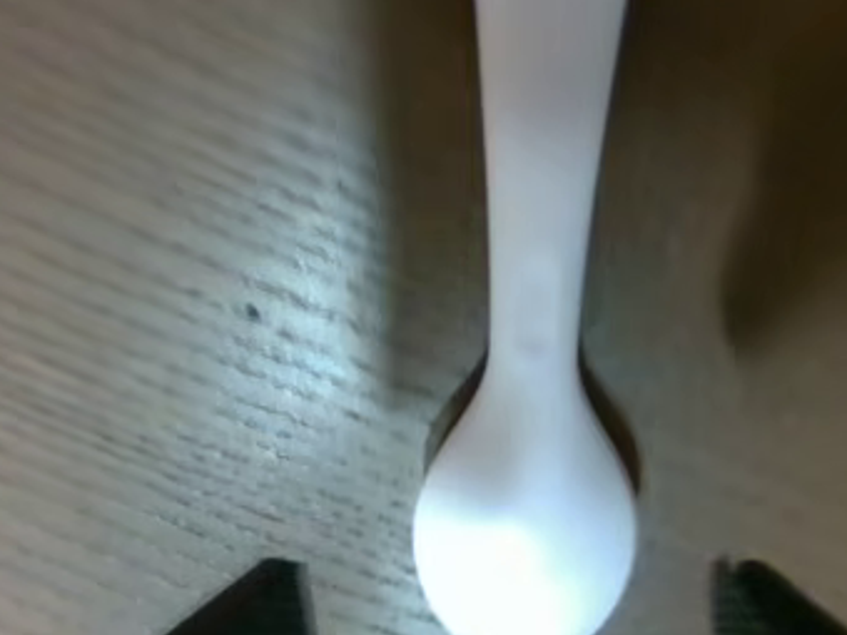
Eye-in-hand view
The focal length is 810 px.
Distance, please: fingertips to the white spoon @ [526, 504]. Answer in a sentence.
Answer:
From the end effector fingertips to the white spoon @ [526, 504] it is 1.6 centimeters.
